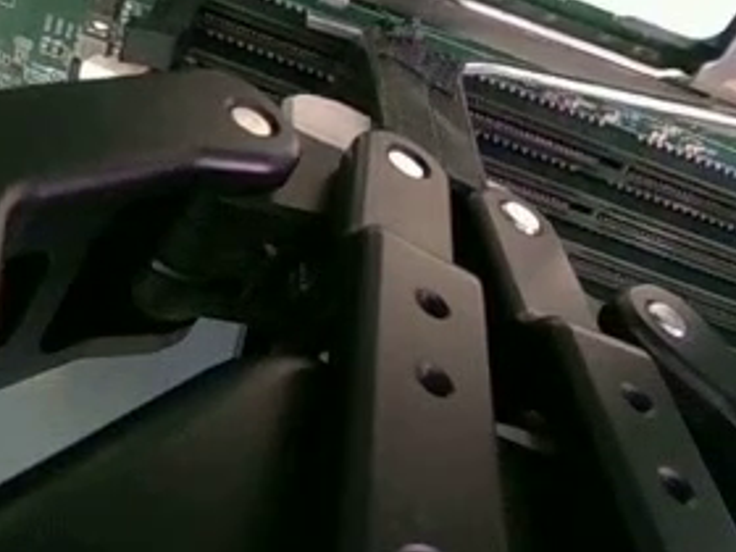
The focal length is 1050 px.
- State how much farther from the camera the surface at column 56, row 303 is than the surface at column 109, row 548.
- roughly 3 cm
- State how much farther from the camera the surface at column 161, row 38 is than the surface at column 624, row 353.
- roughly 3 cm
- State how much farther from the camera the surface at column 456, row 232 is than the surface at column 424, row 253.
- roughly 2 cm
- The surface at column 424, row 253 from the surface at column 109, row 548, distance?
- roughly 5 cm
- What depth does the camera see the surface at column 240, row 95 at?
- roughly 12 cm
- Please compute the straight-line distance between the surface at column 161, row 38 and the surface at column 624, row 353.
- roughly 8 cm
- The surface at column 56, row 303 to the surface at column 456, row 232, how far?
- roughly 5 cm
